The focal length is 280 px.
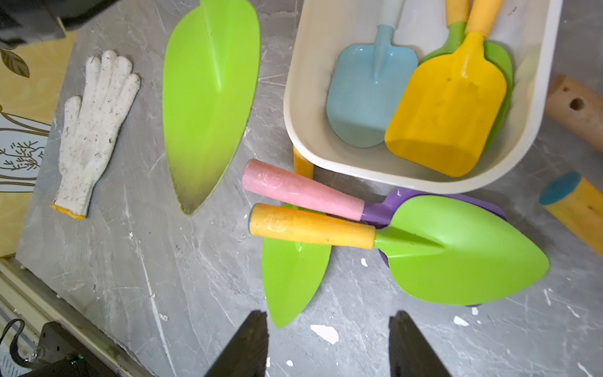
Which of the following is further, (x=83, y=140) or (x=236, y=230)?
(x=83, y=140)

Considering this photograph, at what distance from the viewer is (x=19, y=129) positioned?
50.8 cm

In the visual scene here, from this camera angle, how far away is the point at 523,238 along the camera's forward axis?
17.9cm

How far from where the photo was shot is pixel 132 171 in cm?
39.2

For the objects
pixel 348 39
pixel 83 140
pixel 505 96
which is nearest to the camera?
pixel 505 96

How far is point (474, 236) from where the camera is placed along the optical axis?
19.7 centimetres

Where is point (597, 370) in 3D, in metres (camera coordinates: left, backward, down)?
(-0.185, -0.171, 0.106)

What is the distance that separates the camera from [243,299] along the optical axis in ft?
0.967

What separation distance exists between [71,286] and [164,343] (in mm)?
199

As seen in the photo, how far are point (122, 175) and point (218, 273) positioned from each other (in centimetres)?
20.9

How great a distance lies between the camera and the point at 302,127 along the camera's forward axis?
216mm

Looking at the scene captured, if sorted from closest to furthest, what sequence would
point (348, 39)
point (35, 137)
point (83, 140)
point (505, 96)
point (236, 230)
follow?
point (505, 96), point (348, 39), point (236, 230), point (83, 140), point (35, 137)

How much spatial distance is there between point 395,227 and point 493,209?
70mm

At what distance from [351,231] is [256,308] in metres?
0.131

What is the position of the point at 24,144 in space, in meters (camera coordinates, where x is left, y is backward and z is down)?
(0.484, -0.520, -0.074)

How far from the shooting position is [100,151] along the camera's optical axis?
41.4 cm

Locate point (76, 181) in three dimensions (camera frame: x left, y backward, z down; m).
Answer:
(0.328, -0.432, -0.012)

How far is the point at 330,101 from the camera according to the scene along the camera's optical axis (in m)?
0.248

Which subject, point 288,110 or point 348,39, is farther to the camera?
point 348,39

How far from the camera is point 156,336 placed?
0.347 meters

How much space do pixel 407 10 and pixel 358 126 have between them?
108mm

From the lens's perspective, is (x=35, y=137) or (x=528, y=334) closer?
(x=528, y=334)

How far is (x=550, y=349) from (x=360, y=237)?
0.139m
